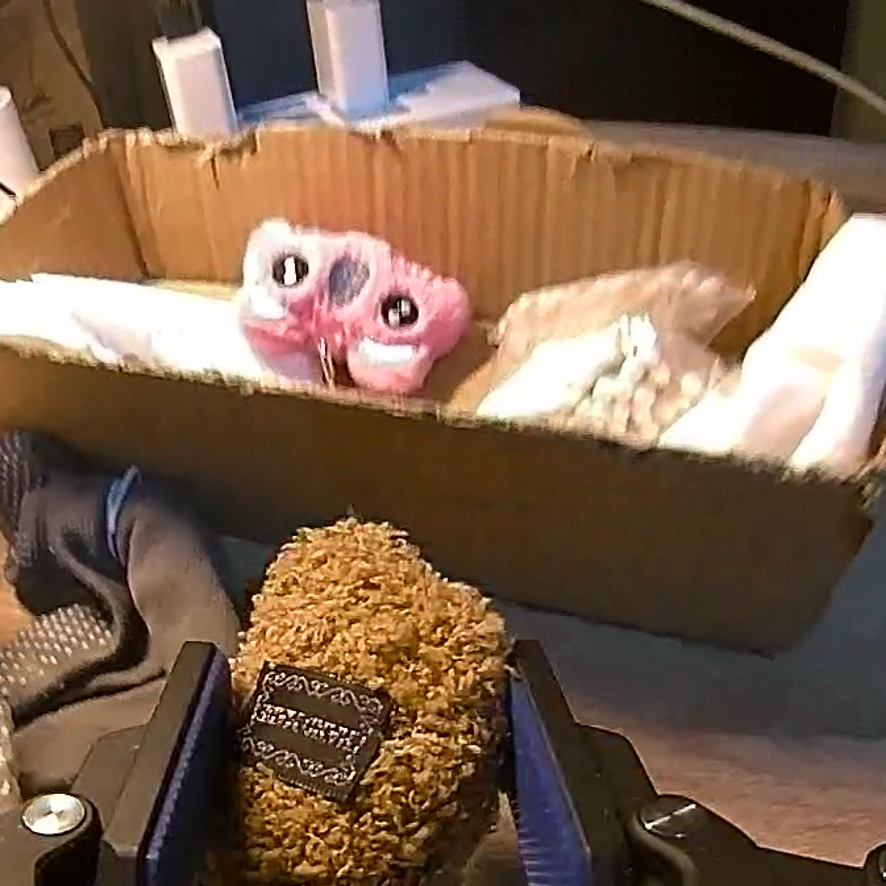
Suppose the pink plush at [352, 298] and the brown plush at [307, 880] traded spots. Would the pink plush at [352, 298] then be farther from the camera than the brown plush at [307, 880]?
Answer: No.
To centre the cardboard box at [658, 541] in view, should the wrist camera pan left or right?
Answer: Right.
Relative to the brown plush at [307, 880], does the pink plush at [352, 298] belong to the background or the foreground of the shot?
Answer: The background.
